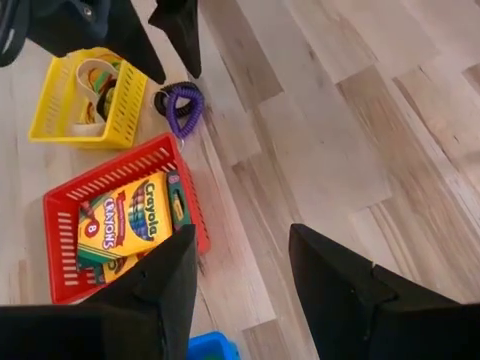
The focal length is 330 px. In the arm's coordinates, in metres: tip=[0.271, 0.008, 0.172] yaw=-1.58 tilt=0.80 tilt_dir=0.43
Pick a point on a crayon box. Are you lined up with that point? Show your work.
Crayon box: at (124, 229)
Spot straight below the gripper: (322, 274)
Error right in the image ≈ -0.163 m
Error up in the image ≈ 0.040 m
Image right, in the arm's axes = (cos(yaw), sin(yaw)) = (cos(-1.58), sin(-1.58)) = (-0.009, -1.000)
Image up, in the arm's axes = (-sin(yaw), cos(yaw)) = (1.000, -0.009)
Move = error right * image right + error up * image up = -0.163 * (-0.009, -1.000) + 0.040 * (1.000, -0.009) = (0.041, 0.163) m
New position = tip + move = (0.271, 0.008) + (0.041, 0.163) = (0.312, 0.171) m
Distance to move = sqrt(0.041^2 + 0.163^2) = 0.168 m
Lined up (within 0.02 m)? 0.168 >= 0.02, so no
